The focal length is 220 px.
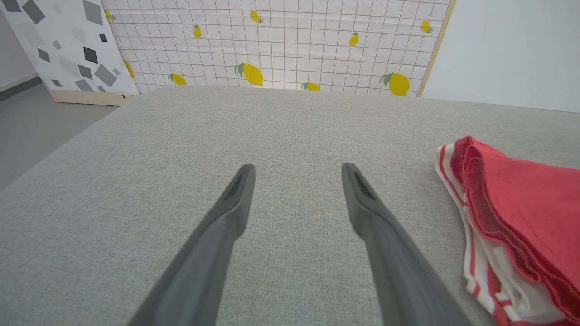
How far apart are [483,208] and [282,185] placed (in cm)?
16.5

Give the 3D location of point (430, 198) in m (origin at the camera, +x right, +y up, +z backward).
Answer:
(0.130, -0.040, -0.202)

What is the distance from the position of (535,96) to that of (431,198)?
51.86 inches

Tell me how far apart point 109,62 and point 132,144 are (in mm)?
976

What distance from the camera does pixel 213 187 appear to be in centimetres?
21.7

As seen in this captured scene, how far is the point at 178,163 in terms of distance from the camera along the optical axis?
24.5 cm

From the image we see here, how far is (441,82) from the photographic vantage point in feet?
3.220

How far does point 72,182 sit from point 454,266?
1.213 ft

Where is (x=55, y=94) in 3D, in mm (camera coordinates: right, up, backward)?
(-1228, 317, -1088)

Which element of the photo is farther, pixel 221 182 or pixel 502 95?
pixel 502 95

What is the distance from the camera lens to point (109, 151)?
0.880 feet

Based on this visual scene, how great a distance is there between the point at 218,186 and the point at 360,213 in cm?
16.9

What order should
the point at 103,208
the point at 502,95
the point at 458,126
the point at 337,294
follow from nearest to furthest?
1. the point at 337,294
2. the point at 103,208
3. the point at 458,126
4. the point at 502,95

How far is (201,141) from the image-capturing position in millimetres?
274

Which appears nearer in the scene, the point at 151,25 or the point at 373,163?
the point at 373,163

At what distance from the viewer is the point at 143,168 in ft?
0.788

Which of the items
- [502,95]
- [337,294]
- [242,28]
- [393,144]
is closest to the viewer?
[337,294]

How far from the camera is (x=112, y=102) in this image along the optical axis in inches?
42.31

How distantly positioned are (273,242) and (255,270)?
24 millimetres

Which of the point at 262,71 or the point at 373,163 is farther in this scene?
the point at 262,71

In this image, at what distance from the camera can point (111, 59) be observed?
0.931m

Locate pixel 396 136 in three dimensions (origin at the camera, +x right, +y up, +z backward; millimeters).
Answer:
(136, 24, -280)

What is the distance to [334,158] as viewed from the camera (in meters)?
0.247
